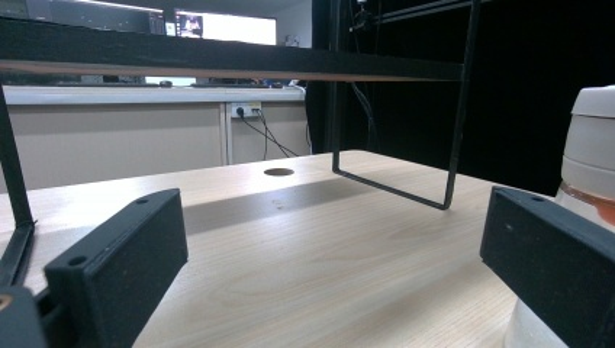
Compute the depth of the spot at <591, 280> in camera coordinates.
0.065 meters

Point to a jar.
<591, 166>

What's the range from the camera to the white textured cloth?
not visible

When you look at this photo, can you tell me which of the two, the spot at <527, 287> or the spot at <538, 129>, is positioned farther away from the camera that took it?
the spot at <538, 129>

